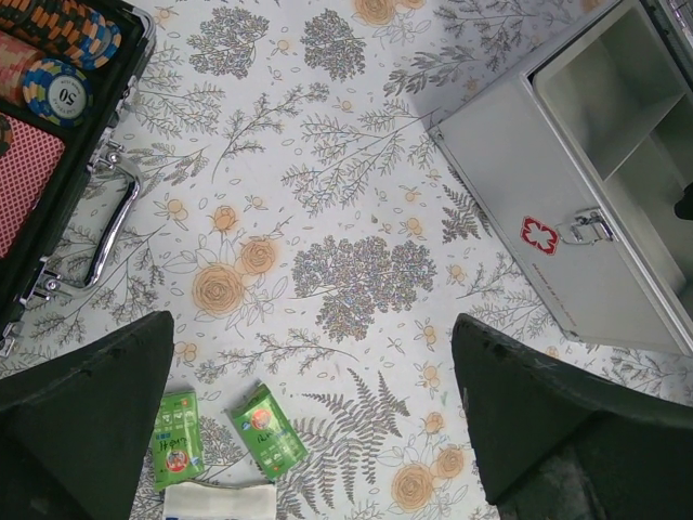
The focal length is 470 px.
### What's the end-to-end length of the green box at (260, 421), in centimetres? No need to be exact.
6

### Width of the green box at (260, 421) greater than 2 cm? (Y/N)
Y.

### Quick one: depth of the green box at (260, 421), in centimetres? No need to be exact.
35

